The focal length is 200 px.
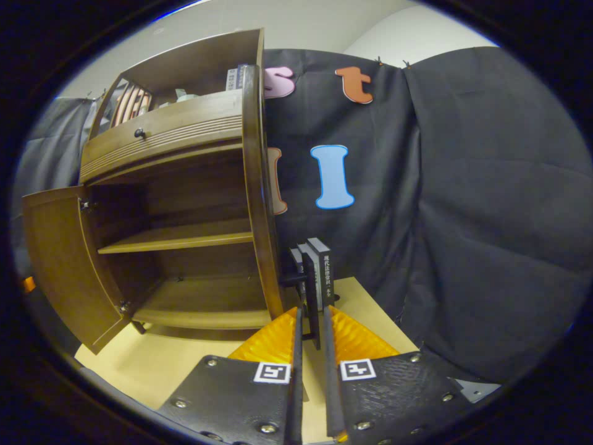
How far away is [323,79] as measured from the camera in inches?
25.96

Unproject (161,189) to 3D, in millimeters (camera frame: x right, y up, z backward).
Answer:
(-512, 144, -613)

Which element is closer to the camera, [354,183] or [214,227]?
[214,227]

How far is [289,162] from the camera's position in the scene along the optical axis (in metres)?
0.73

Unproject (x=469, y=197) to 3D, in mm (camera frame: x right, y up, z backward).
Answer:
(609, 108, -498)

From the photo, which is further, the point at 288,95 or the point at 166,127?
the point at 288,95

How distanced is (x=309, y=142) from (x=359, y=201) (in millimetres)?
338

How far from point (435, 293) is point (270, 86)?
125.4cm

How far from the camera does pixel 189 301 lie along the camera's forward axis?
52.9cm

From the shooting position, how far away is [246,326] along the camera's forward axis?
1.320ft

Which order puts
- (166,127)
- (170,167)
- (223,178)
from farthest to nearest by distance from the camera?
(223,178) → (170,167) → (166,127)

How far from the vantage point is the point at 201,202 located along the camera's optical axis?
64.7 cm

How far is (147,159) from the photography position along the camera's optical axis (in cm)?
31.7

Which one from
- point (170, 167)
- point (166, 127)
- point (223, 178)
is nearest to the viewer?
point (166, 127)

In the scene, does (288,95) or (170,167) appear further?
(288,95)

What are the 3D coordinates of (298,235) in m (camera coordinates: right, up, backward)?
(0.008, -0.057, -0.777)

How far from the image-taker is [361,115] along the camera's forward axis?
719 millimetres

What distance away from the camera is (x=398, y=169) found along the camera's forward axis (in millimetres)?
743

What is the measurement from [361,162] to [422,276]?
2.144 feet

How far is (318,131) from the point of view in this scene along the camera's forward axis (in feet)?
2.36

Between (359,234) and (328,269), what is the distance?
31.4 cm

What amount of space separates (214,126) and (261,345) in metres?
0.40

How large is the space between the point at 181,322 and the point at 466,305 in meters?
0.98
